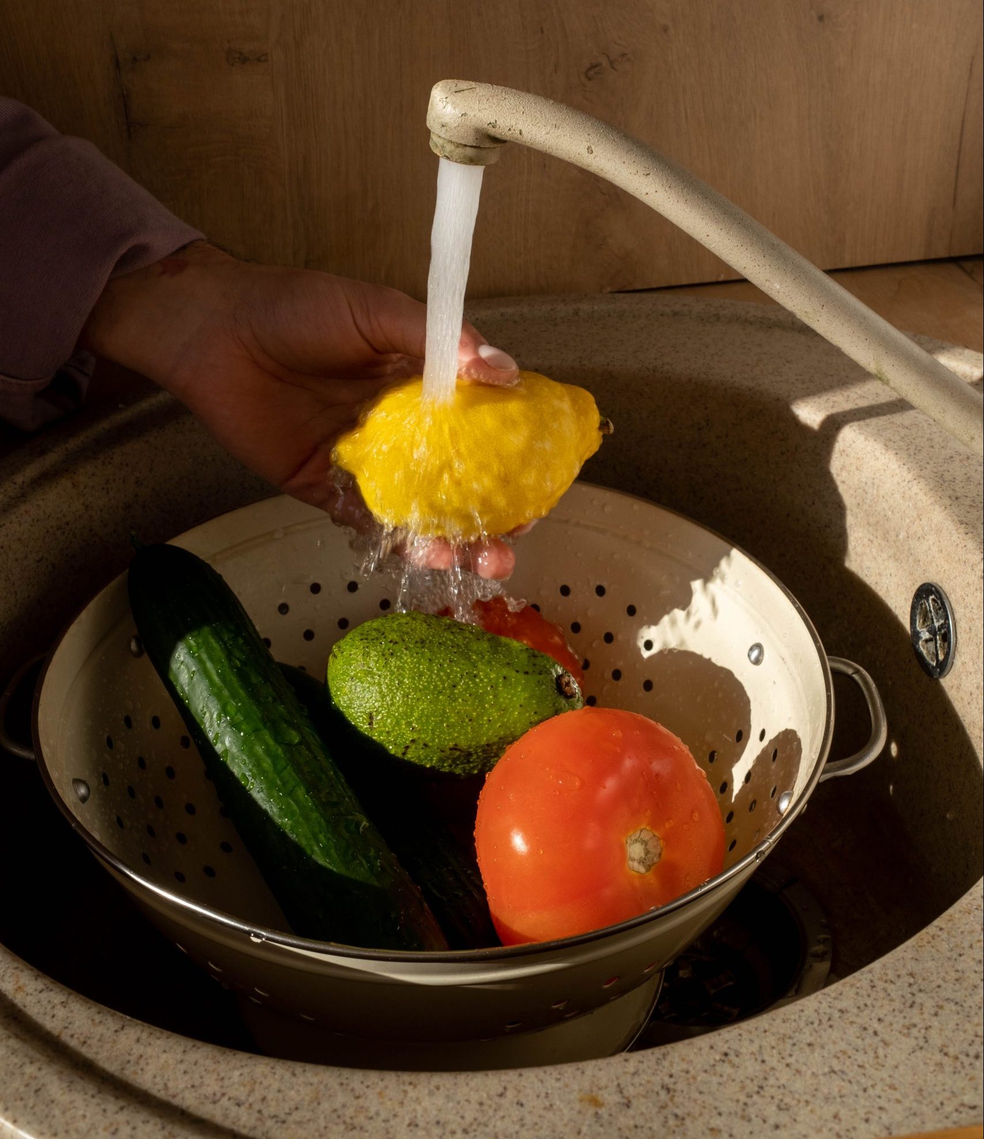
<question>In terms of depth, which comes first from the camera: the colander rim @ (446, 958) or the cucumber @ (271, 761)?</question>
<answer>colander rim</answer>
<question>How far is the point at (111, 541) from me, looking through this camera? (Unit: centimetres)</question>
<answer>63.8</answer>
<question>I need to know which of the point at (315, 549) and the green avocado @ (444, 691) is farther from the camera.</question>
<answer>point at (315, 549)</answer>
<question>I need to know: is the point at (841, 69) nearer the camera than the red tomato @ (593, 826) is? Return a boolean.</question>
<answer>false</answer>
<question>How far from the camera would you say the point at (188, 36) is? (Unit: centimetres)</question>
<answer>65.9</answer>
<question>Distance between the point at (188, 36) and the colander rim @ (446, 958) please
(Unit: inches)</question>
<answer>15.7</answer>
